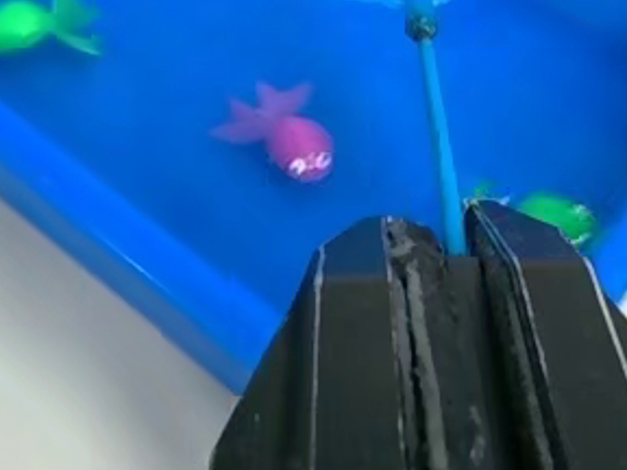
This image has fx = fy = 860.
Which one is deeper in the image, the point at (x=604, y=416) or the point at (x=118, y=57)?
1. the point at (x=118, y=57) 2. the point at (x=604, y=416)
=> 1
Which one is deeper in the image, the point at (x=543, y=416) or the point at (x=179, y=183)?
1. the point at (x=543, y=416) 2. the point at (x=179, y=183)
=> 2
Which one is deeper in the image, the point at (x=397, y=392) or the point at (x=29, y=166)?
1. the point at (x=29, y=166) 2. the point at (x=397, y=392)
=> 1
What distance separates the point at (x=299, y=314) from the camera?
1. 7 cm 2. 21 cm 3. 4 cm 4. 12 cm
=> 1
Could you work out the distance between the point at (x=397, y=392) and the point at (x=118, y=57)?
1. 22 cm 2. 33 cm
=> 1
